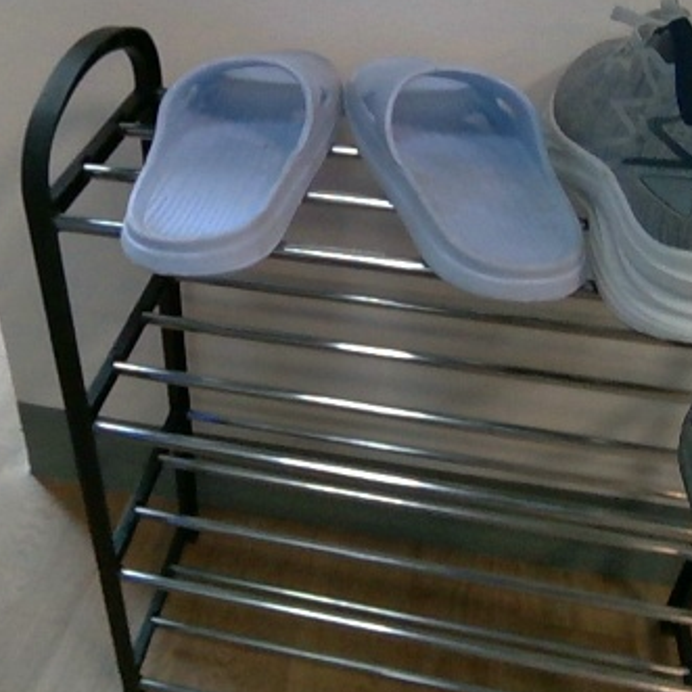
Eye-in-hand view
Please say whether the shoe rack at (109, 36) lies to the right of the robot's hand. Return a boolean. False
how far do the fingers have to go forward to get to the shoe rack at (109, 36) 37.6 cm.
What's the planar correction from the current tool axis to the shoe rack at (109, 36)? Left 9.7 cm, down 6.6 cm.
